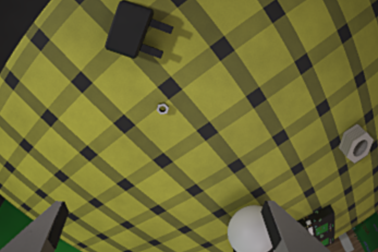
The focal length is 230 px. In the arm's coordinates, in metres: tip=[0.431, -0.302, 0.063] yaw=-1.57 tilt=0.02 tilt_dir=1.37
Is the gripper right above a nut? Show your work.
Nut: pixel (162, 111)
Going straight down, the gripper lands at: (168, 108)
Error right in the image ≈ -0.005 m
Error up in the image ≈ -0.001 m
Image right, in the arm's axes = (cos(yaw), sin(yaw)) = (cos(-1.57), sin(-1.57)) = (0.001, -1.000)
Image up, in the arm's axes = (-sin(yaw), cos(yaw)) = (1.000, 0.001)
Move = error right · image right + error up · image up = -0.005 · (0.001, -1.000) + (-0.001) · (1.000, 0.001) = (-0.001, 0.005) m
Goal = tip + move = (0.431, -0.302) + (-0.001, 0.005) = (0.430, -0.297) m
Distance to move = √((-0.001)² + 0.005²) = 0.005 m
Lined up (within 0.02 m)? 0.005 < 0.02, so yes
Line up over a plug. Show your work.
Plug: pixel (133, 31)
Going straight down, the gripper lands at: (168, 108)
Error right in the image ≈ -0.026 m
Error up in the image ≈ 0.075 m
Image right, in the arm's axes = (cos(yaw), sin(yaw)) = (cos(-1.57), sin(-1.57)) = (0.001, -1.000)
Image up, in the arm's axes = (-sin(yaw), cos(yaw)) = (1.000, 0.001)
Move = error right · image right + error up · image up = -0.026 · (0.001, -1.000) + 0.075 · (1.000, 0.001) = (0.075, 0.026) m
Goal = tip + move = (0.431, -0.302) + (0.075, 0.026) = (0.506, -0.276) m
Distance to move = √(0.075² + 0.026²) = 0.079 m
Already lined up (within 0.02 m)? 0.079 ≥ 0.02, so no
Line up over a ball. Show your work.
Ball: pixel (248, 231)
Going straight down, the gripper lands at: (168, 108)
Error right in the image ≈ 0.093 m
Error up in the image ≈ -0.126 m
Image right, in the arm's axes = (cos(yaw), sin(yaw)) = (cos(-1.57), sin(-1.57)) = (0.001, -1.000)
Image up, in the arm's axes = (-sin(yaw), cos(yaw)) = (1.000, 0.001)
Move = error right · image right + error up · image up = 0.093 · (0.001, -1.000) + (-0.126) · (1.000, 0.001) = (-0.126, -0.093) m
Goal = tip + move = (0.431, -0.302) + (-0.126, -0.093) = (0.305, -0.395) m
Distance to move = √((-0.126)² + (-0.093)²) = 0.157 m
Already lined up (within 0.02 m)? 0.157 ≥ 0.02, so no
